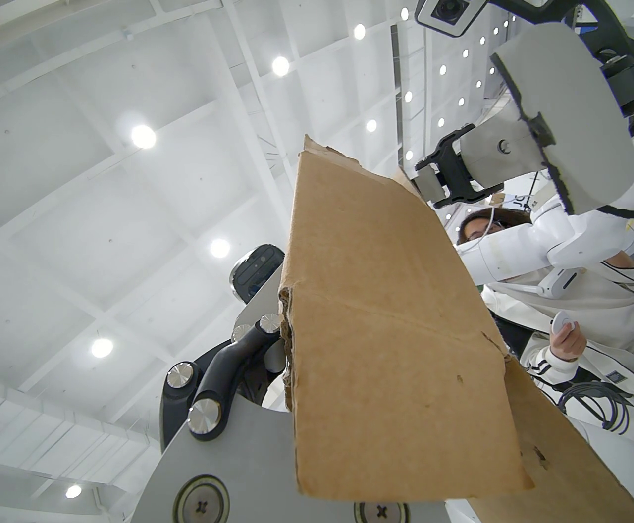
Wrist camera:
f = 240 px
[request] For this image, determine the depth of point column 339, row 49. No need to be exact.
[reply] 3.7 metres
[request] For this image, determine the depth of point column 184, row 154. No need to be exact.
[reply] 3.5 metres
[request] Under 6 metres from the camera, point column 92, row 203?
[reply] Yes
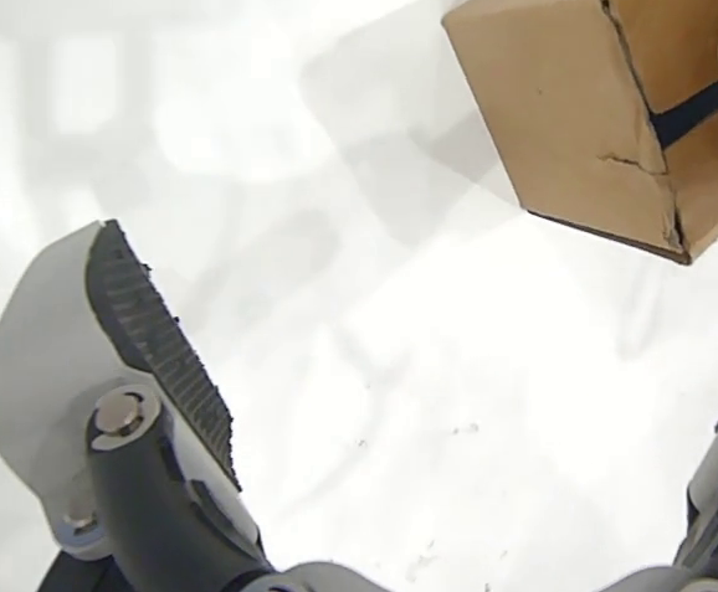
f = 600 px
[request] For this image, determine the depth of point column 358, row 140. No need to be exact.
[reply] 0.2 metres
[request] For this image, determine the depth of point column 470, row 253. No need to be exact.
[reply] 0.2 metres
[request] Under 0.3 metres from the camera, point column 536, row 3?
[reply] Yes
